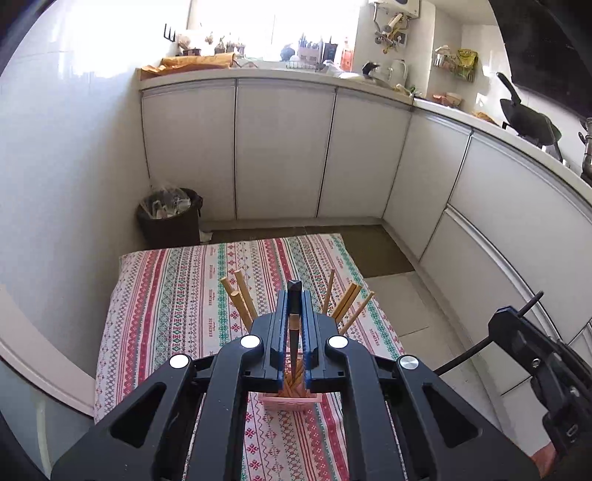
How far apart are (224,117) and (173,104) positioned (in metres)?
0.224

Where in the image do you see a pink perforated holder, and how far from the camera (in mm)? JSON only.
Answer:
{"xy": [291, 402], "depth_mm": 223}

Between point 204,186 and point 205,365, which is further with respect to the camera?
point 204,186

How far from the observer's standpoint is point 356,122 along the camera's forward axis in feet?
2.863

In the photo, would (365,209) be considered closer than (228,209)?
No

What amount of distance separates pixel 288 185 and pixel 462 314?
0.931 metres

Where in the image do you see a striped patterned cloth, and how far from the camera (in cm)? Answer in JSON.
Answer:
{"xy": [167, 296], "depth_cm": 41.7}

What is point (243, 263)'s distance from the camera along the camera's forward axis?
20.65 inches

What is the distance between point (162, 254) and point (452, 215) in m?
0.986

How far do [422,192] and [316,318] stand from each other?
3.302 ft

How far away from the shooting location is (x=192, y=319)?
391 millimetres

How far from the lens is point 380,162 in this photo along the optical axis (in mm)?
1015

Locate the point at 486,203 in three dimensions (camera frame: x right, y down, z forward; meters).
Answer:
(0.646, -0.129, 0.564)

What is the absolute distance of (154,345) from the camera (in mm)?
330

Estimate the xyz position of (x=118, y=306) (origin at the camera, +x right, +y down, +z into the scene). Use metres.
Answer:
(-0.381, 0.138, 0.364)

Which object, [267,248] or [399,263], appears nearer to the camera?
[267,248]

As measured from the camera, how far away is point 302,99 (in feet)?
2.550

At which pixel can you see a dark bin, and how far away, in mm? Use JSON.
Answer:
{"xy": [171, 221], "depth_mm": 702}

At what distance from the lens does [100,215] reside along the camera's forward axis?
1.553ft

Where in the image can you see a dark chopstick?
[294,333]

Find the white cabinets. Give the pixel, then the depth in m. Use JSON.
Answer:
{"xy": [281, 148], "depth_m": 0.896}

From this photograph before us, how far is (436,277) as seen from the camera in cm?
84.8
